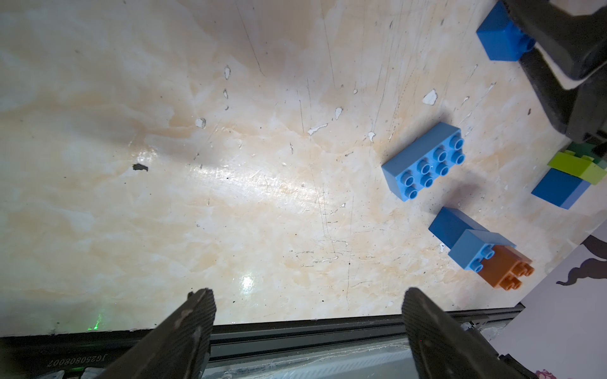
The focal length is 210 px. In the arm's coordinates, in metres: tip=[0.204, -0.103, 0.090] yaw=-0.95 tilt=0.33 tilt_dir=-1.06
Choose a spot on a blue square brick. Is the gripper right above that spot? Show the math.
Blue square brick: pixel (504, 41)
Spot straight below the gripper: (270, 199)
Error right in the picture: about 0.167 m
Error up in the picture: about 0.099 m
Picture right, in the arm's axes = (cos(yaw), sin(yaw)) = (cos(-0.95), sin(-0.95)) = (0.582, -0.813)
Picture up, in the arm's axes = (-sin(yaw), cos(yaw)) = (0.813, 0.582)
Move = error right * picture right + error up * picture up = 0.167 * (0.582, -0.813) + 0.099 * (0.813, 0.582) = (0.178, -0.078) m
Goal = tip + move = (0.204, -0.103) + (0.178, -0.078) = (0.382, -0.181) m
Length of the move = sqrt(0.178^2 + (-0.078)^2) = 0.194 m
Lined up (within 0.02 m)? 0.194 >= 0.02, so no
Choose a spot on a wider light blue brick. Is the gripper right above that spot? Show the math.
Wider light blue brick: pixel (426, 159)
Spot straight below the gripper: (270, 199)
Error right in the picture: about 0.124 m
Error up in the picture: about 0.022 m
Picture right, in the arm's axes = (cos(yaw), sin(yaw)) = (cos(-0.95), sin(-0.95)) = (0.582, -0.813)
Picture up, in the arm's axes = (-sin(yaw), cos(yaw)) = (0.813, 0.582)
Move = error right * picture right + error up * picture up = 0.124 * (0.582, -0.813) + 0.022 * (0.813, 0.582) = (0.090, -0.088) m
Goal = tip + move = (0.204, -0.103) + (0.090, -0.088) = (0.294, -0.191) m
Length of the move = sqrt(0.090^2 + (-0.088)^2) = 0.126 m
Lined up (within 0.02 m)? 0.126 >= 0.02, so no
